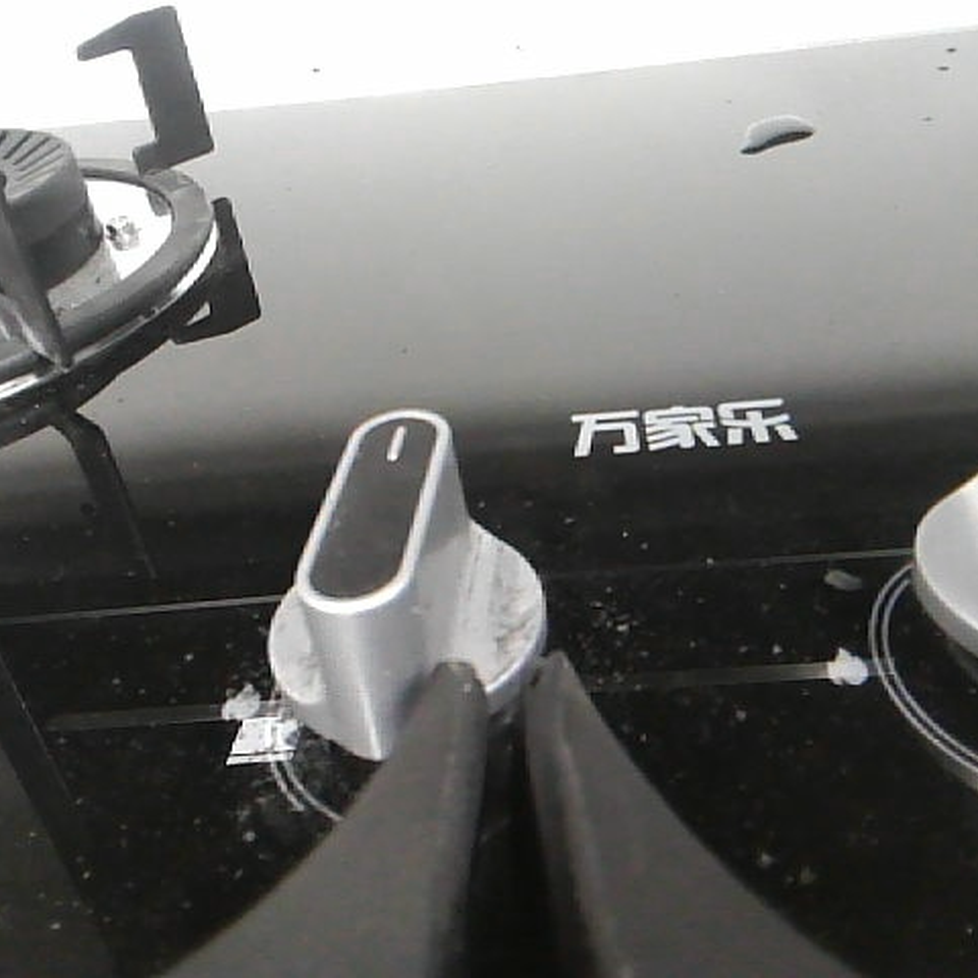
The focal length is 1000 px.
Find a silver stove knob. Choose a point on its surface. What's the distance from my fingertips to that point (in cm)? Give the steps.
Where the fingertips would meet: at (501, 733), depth ≈ 11.6 cm
Silver stove knob: at (386, 581), depth ≈ 12.7 cm
Forward = object depth - fingertip depth = 12.7 - 11.6 = 1.1 cm
Right of the fingertips ≈ -1.5 cm
Down from the fingertips ≈ -1.6 cm
Total distance = √(forward² + right² + down²) = √(1.1² + (-1.5)² + (-1.6)²) = 2.5 cm
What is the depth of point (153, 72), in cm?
35.1
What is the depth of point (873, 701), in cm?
15.3
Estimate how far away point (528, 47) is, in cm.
52.5
